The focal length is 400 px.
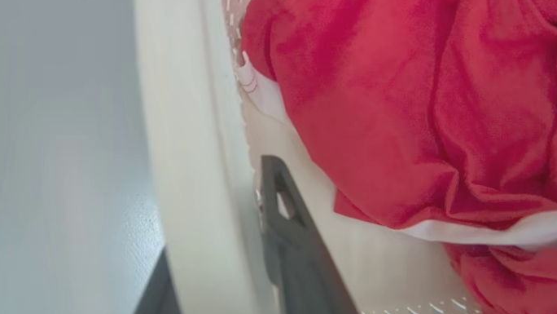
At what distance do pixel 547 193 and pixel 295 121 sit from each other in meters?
0.113

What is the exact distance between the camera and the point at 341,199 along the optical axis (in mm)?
196

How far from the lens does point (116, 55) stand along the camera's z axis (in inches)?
13.51

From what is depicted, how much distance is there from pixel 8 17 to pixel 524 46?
374 millimetres

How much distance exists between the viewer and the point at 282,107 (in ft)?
0.656

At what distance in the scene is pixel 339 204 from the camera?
0.198 metres

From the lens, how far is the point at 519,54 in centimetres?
17.9

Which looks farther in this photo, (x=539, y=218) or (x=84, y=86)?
(x=84, y=86)

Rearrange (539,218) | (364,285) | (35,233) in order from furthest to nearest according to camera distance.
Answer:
(35,233), (364,285), (539,218)

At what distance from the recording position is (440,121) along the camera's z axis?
0.184 m

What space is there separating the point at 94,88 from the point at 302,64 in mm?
222

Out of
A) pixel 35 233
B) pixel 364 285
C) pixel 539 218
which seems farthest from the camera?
pixel 35 233

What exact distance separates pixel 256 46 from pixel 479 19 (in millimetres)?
101

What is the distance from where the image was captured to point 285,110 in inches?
7.75

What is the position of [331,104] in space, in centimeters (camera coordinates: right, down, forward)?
(2.4, -2.4, 18.8)

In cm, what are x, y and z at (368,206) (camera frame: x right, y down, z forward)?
(4.0, 2.2, 18.5)

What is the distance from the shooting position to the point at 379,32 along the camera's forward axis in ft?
0.623

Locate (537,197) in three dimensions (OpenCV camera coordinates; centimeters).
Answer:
(10.5, 1.6, 17.0)

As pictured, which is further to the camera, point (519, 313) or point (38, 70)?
point (38, 70)

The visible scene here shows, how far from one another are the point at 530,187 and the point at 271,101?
0.122m

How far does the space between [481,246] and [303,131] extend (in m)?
0.092

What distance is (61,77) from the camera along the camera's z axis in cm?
33.4

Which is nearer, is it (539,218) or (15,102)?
(539,218)
